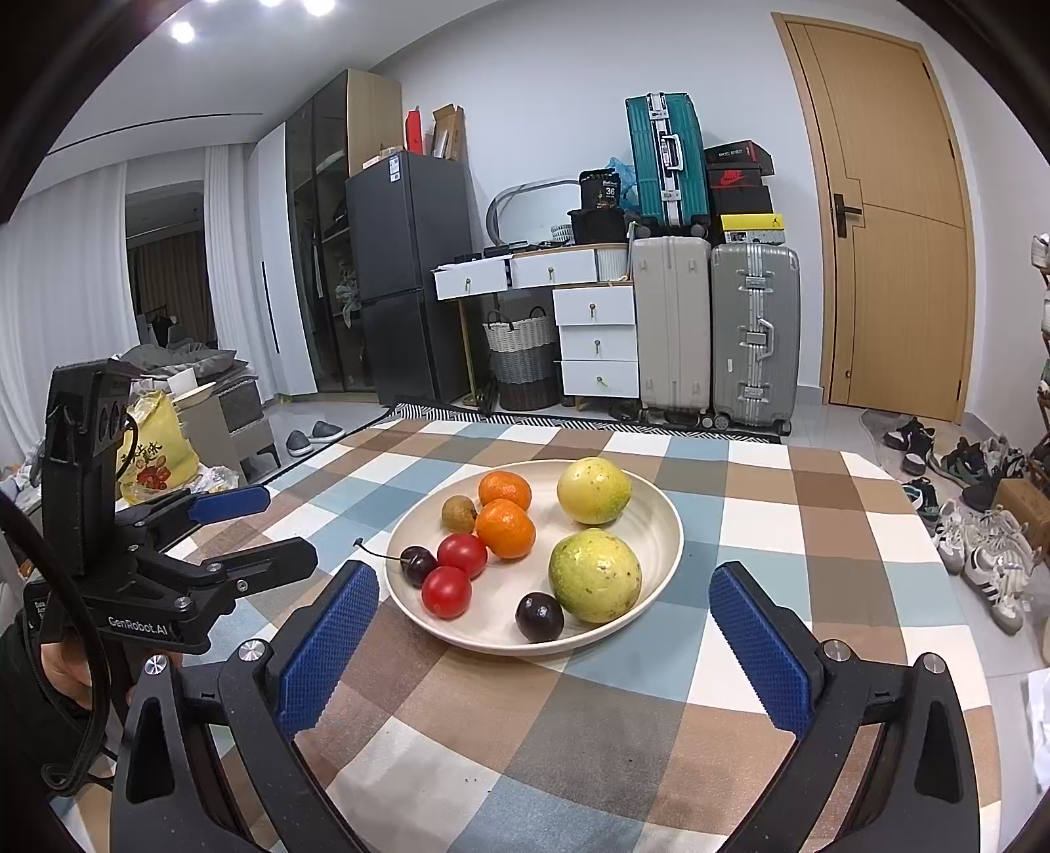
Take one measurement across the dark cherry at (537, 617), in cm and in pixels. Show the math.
Real size ≈ 2.7 cm
Endpoints: (515, 617), (564, 617)
Size in the image = 564 - 515 = 49 px
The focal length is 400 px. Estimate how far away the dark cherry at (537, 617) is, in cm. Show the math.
Depth = focal length × real size / size in the image = 400 × 2.7 / 49 = 22.0 cm
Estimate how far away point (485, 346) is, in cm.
231.0
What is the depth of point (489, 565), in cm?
29.2
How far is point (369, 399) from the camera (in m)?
2.736
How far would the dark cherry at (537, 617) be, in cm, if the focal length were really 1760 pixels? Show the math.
Depth = focal length × real size / size in the image = 1760 × 2.7 / 49 = 97.0 cm
